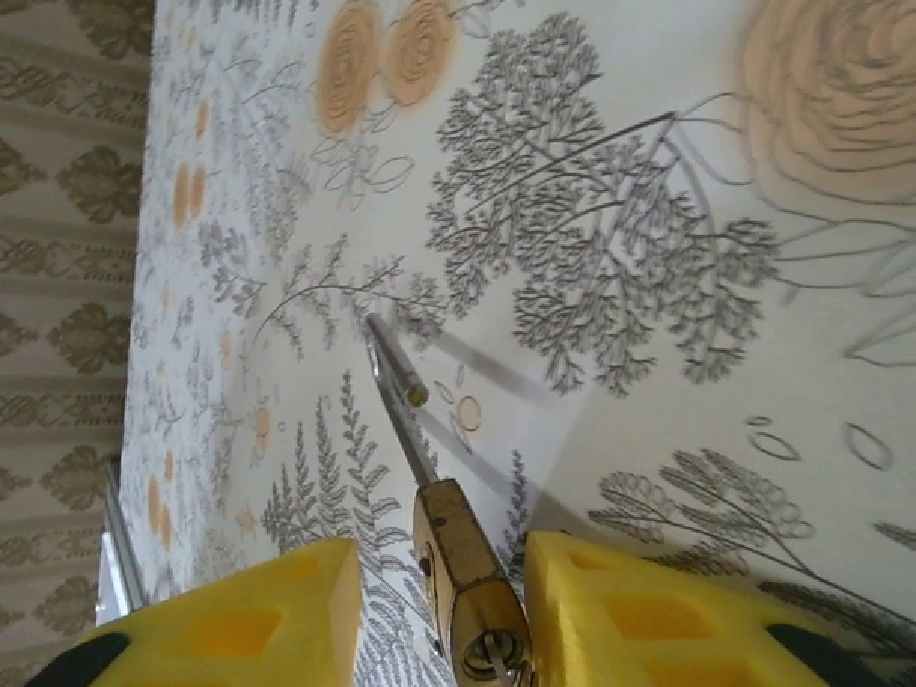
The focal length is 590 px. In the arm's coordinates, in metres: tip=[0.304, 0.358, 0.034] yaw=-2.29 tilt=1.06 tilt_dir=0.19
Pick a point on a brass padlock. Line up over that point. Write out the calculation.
Brass padlock: pixel (472, 574)
Where the gripper would land: (447, 563)
Offset right in the image ≈ 0.005 m
Offset up in the image ≈ -0.001 m
Image right, in the arm's axes = (cos(yaw), sin(yaw)) = (cos(-2.29), sin(-2.29)) = (-0.659, -0.752)
Image up, in the arm's axes = (-sin(yaw), cos(yaw)) = (0.752, -0.659)
Move = offset right × image right + offset up × image up = 0.005 × (-0.659, -0.752) + (-0.001) × (0.752, -0.659) = (-0.004, -0.003) m
Target = tip + move = (0.304, 0.358) + (-0.004, -0.003) = (0.300, 0.355) m
Length of the move = √((-0.004)² + (-0.003)²) = 0.005 m
Already lined up (within 0.02 m)? 0.005 < 0.02, so yes
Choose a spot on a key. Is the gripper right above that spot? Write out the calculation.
Key: pixel (512, 677)
Where the gripper would land: (447, 563)
Offset right in the image ≈ 0.007 m
Offset up in the image ≈ -0.016 m
Image right, in the arm's axes = (cos(yaw), sin(yaw)) = (cos(-2.29), sin(-2.29)) = (-0.659, -0.752)
Image up, in the arm's axes = (-sin(yaw), cos(yaw)) = (0.752, -0.659)
Move = offset right × image right + offset up × image up = 0.007 × (-0.659, -0.752) + (-0.016) × (0.752, -0.659) = (-0.017, 0.005) m
Target = tip + move = (0.304, 0.358) + (-0.017, 0.005) = (0.287, 0.363) m
Length of the move = √((-0.017)² + 0.005²) = 0.018 m
Lined up (within 0.02 m)? 0.018 < 0.02, so yes
